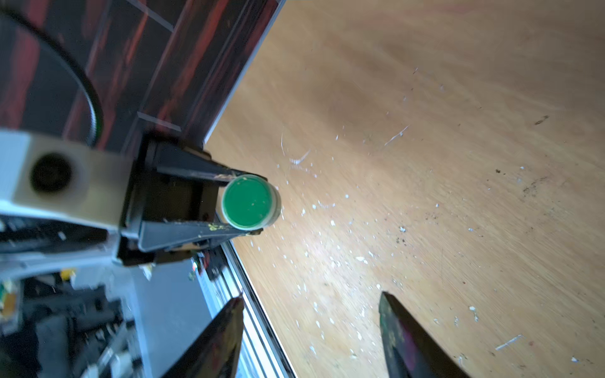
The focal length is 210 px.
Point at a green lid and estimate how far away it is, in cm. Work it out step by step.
Location: (246, 197)
Opposite edges: (222, 197), (271, 206)
Size in pixels = sqrt((271 - 222)**2 + (206 - 197)**2) = 50 px
Physical size ~ 3.0 cm
Depth = focal length * physical size / size in pixels = 210 * 3.0 / 50 = 12.6 cm
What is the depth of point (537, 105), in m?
0.257
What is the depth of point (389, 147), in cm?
34.5
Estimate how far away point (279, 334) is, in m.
0.413
